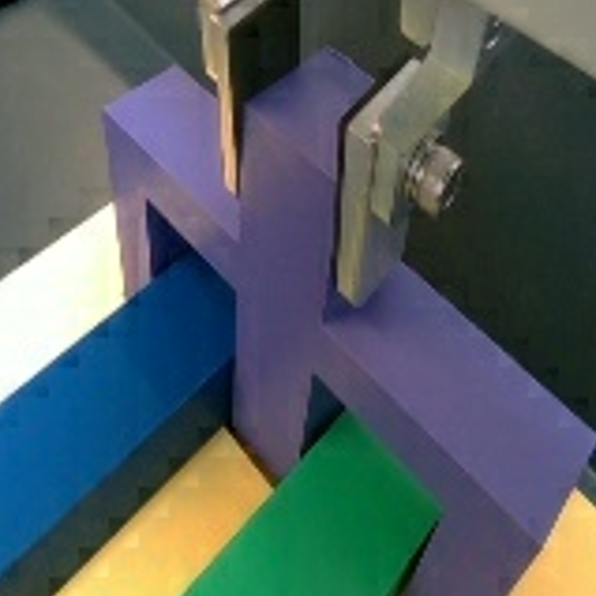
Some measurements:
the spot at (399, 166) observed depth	10.7 cm
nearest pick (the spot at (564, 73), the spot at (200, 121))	the spot at (200, 121)
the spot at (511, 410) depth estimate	13.7 cm
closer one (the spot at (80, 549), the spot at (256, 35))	the spot at (256, 35)
